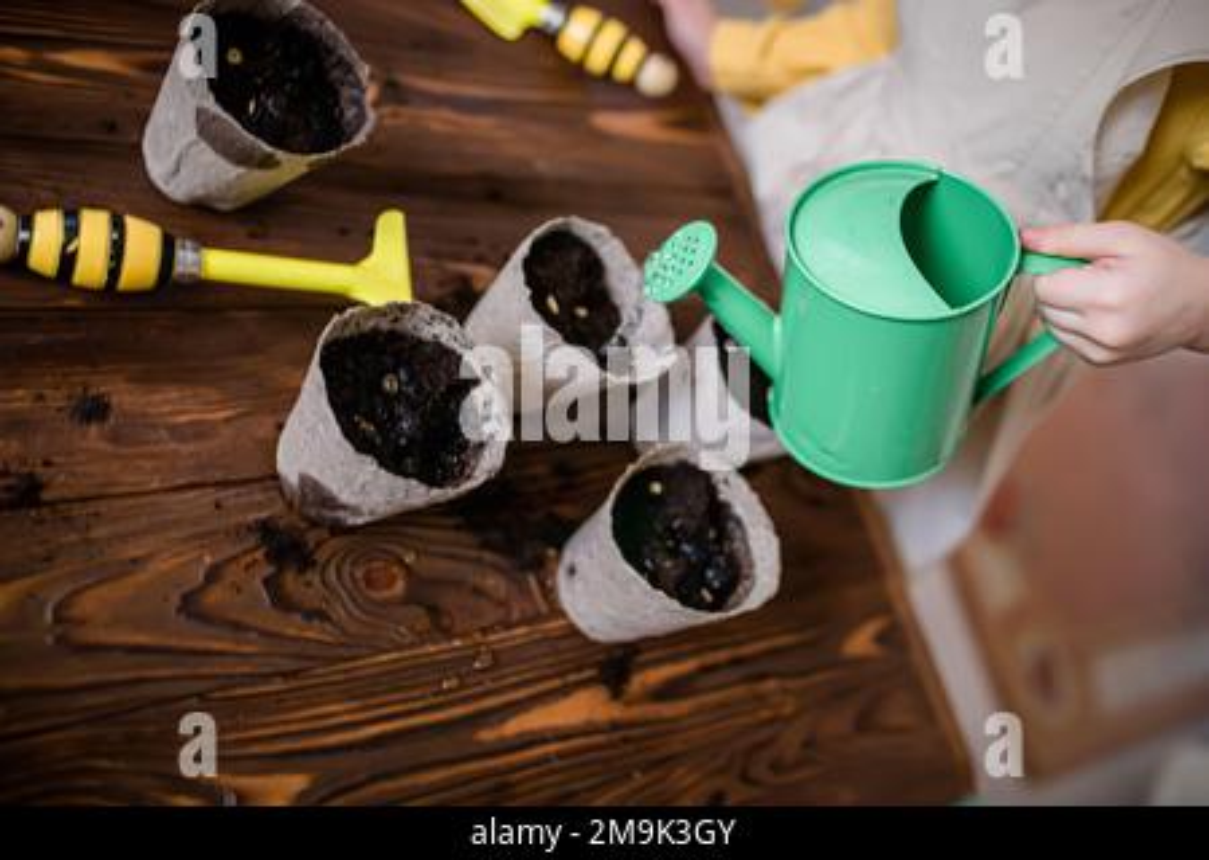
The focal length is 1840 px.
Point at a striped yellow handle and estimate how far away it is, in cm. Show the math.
Location: (95, 248)
Edges: (17, 237), (173, 262)
Apparent span = √((173 − 17)² + (262 − 237)²) = 158 px
Actual span ≈ 6.7 cm
Distance from the camera = focal length × actual span / apparent span = 1840 × 6.7 / 158 = 78.0 cm
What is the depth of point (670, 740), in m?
0.90
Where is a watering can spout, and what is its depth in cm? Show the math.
Location: (715, 291)
Edges: (664, 243), (777, 356)
Apparent span = √((777 − 664)² + (356 − 243)²) = 160 px
Actual span ≈ 6.9 cm
Distance from the camera = focal length × actual span / apparent span = 1840 × 6.9 / 160 = 79.3 cm
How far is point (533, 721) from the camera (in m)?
0.86
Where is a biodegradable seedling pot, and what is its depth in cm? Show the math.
Location: (390, 417)
Edges: (291, 501), (471, 350)
Apparent span = √((471 − 291)² + (501 − 350)²) = 235 px
Actual span ≈ 10.0 cm
Distance from the camera = focal length × actual span / apparent span = 1840 × 10.0 / 235 = 78.3 cm
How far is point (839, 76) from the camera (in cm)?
102.1
